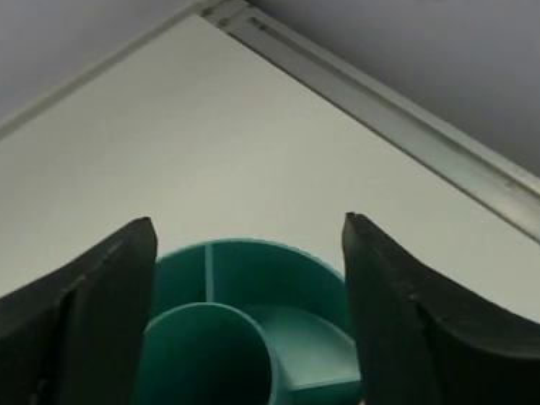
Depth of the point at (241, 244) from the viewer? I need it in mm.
266 mm.
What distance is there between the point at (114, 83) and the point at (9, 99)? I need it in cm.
I'd say 10 cm.
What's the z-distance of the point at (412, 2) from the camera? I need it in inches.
Its depth is about 16 in.
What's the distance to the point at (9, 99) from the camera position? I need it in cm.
52 cm or so.
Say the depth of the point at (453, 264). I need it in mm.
Roughly 342 mm.
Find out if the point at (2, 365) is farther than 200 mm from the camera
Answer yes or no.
No
